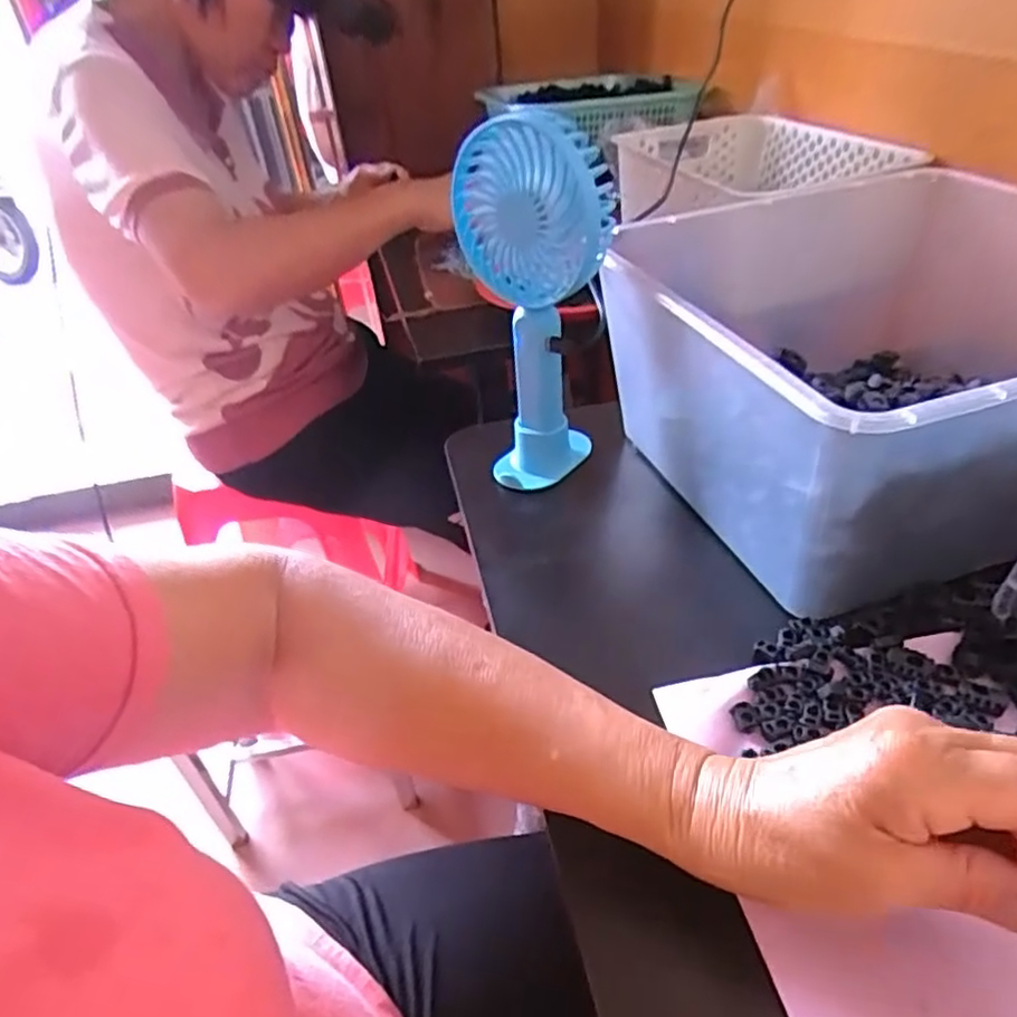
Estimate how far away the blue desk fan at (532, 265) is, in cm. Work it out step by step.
Endpoints: (522, 105), (548, 489)
Real span ≈ 25.2 cm
Apparent span = sqrt((548 - 522)^2 + (489 - 105)^2) = 385 px
Focal length ≈ 720 px
Distance = focal length * real span / apparent span = 720 * 25.2 / 385 = 47.1 cm
